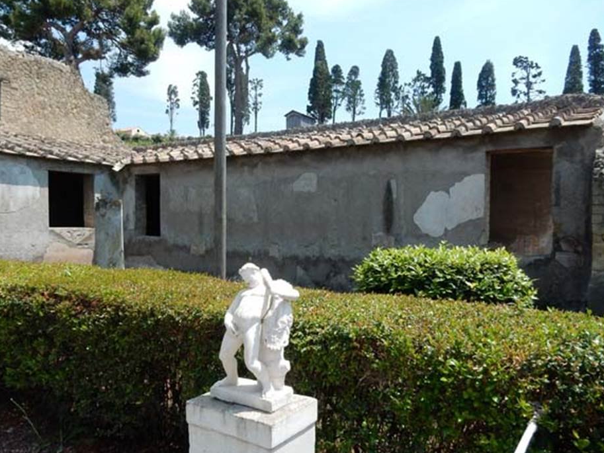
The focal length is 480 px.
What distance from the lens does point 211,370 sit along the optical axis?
10.5ft

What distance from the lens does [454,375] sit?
2.52 m

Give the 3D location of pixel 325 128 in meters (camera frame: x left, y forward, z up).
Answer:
(-0.78, 15.93, 3.22)

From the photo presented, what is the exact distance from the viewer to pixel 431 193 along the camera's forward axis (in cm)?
804

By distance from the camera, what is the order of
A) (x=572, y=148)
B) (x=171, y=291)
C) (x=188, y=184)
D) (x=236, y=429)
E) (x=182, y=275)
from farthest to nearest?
(x=188, y=184), (x=572, y=148), (x=182, y=275), (x=171, y=291), (x=236, y=429)

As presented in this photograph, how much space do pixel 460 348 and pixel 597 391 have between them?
2.06 ft

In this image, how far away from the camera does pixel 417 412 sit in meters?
2.64

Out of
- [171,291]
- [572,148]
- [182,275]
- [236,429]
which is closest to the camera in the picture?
[236,429]

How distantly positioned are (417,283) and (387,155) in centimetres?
329

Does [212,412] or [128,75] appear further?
[128,75]

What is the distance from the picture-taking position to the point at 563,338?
8.49 ft

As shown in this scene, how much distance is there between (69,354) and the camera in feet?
12.8

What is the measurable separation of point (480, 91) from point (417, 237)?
42.0m

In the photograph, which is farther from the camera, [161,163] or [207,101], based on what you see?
[207,101]

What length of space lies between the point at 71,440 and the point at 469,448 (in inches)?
126

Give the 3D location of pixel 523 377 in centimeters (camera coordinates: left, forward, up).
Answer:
(-111, 242, -75)

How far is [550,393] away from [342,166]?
681 centimetres

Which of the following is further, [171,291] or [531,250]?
[531,250]

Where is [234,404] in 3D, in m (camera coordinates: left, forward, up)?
(0.35, 2.46, -0.91)

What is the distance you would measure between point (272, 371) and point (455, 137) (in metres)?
6.31

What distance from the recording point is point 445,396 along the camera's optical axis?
8.40 ft

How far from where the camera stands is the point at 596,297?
22.0ft

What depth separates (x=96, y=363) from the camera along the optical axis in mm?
3726
